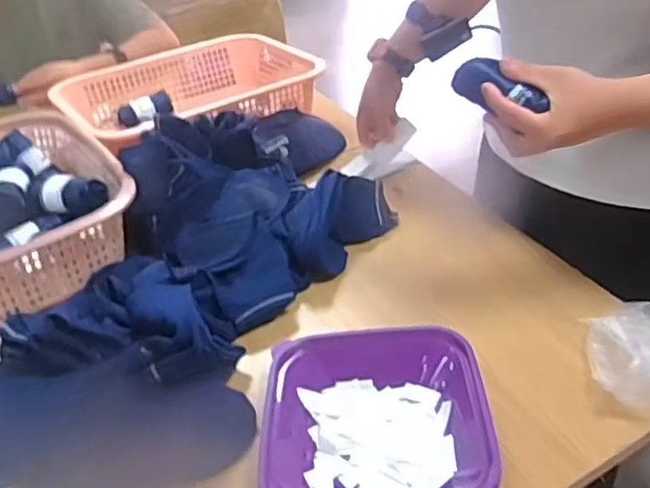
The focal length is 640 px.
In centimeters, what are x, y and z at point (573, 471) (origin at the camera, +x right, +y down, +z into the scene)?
(20.2, 18.4, 52.6)

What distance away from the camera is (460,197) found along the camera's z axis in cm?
89.2

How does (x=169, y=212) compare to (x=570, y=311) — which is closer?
(x=570, y=311)

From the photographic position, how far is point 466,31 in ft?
2.77

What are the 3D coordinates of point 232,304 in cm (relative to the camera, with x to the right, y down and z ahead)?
(-9.8, 6.2, 70.4)

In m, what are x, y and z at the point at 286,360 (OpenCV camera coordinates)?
(-0.034, 0.105, 0.608)

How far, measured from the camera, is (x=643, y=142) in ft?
2.17

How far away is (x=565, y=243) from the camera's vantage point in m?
0.75

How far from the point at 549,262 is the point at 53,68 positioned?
44.08 inches

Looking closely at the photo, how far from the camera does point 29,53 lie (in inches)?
57.30

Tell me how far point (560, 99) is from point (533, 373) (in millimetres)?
270

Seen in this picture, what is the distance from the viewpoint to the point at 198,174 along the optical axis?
2.779 feet

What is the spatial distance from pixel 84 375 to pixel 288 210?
0.972ft

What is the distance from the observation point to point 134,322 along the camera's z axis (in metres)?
0.63

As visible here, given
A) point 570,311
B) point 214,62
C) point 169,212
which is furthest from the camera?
point 214,62

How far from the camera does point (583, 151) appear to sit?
0.70 metres

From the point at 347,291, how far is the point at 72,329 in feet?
0.97

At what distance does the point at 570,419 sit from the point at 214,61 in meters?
1.01

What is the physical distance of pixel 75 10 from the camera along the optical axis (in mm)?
1497

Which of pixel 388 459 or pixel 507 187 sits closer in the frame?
pixel 388 459

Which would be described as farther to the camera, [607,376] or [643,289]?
[643,289]

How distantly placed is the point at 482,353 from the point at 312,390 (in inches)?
7.03

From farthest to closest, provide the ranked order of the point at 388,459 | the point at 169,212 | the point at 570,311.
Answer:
the point at 169,212, the point at 570,311, the point at 388,459
